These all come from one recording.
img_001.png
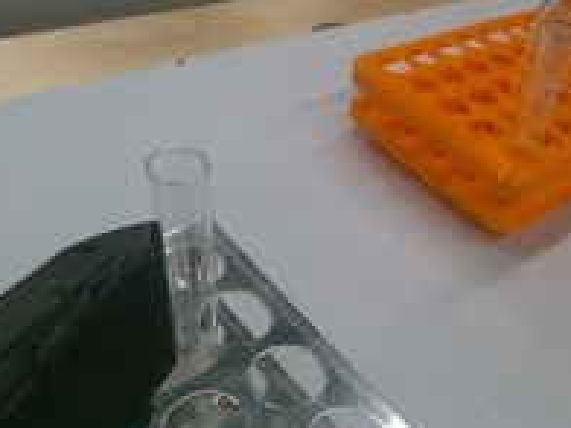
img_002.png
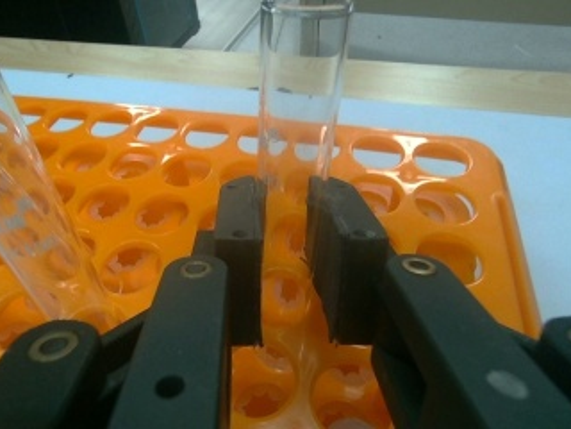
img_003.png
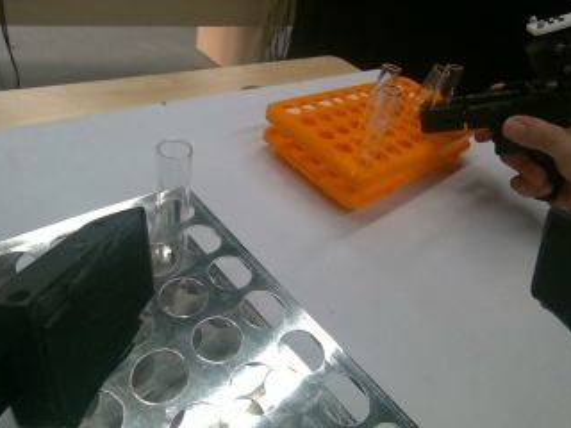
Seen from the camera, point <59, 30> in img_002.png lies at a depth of 121.5 cm.
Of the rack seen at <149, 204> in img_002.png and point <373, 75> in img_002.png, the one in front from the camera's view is the rack seen at <149, 204> in img_002.png.
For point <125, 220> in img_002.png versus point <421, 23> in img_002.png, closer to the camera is point <125, 220> in img_002.png.
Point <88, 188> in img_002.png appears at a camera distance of 13.7 cm.
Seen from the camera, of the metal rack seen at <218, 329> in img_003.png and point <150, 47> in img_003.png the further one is point <150, 47> in img_003.png.
